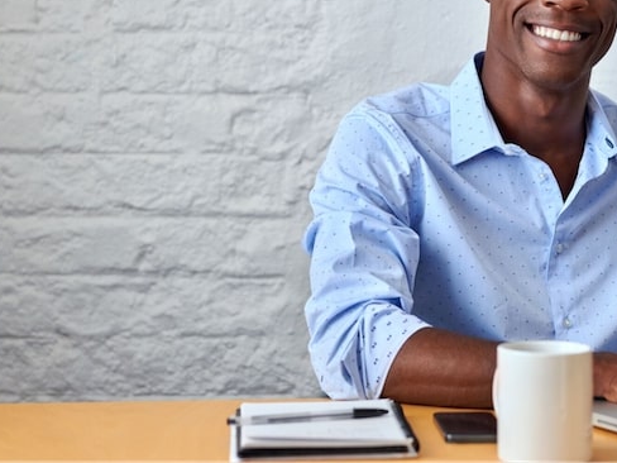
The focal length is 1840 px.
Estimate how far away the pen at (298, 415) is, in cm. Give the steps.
Edge pixels: (226, 421), (387, 411)
Physical span across the line of sight ≈ 12.9 cm
Span in the image = sqrt((387 - 226)^2 + (421 - 411)^2) = 161 px
Depth = focal length * physical span / span in the image = 1840 * 12.9 / 161 = 147.4 cm
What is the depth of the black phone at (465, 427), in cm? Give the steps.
Edge pixels: (435, 423), (496, 423)
Physical span across the line of sight ≈ 4.9 cm
Span in the image = 496 - 435 = 61 px
Depth = focal length * physical span / span in the image = 1840 * 4.9 / 61 = 147.8 cm
